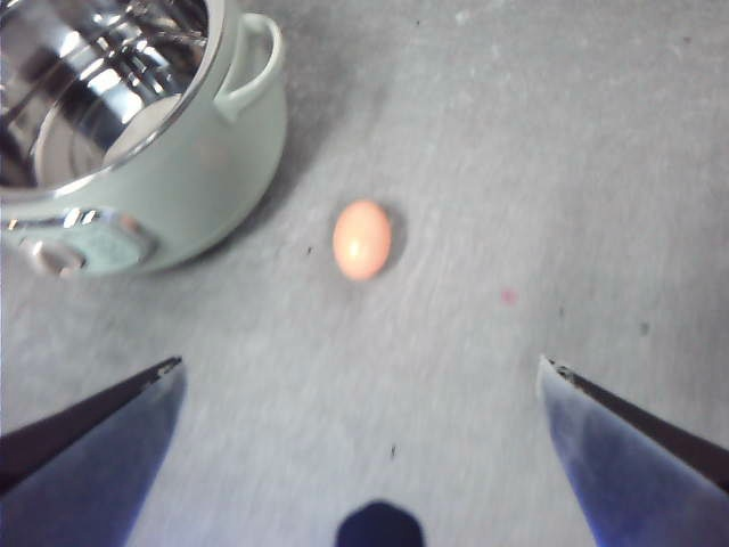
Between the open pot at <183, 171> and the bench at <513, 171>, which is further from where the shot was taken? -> The bench lies farther out.
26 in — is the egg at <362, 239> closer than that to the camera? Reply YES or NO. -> YES
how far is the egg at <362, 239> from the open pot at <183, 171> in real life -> Best guess: 5.0 in.
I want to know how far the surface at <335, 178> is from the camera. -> Maybe 16.8 in.
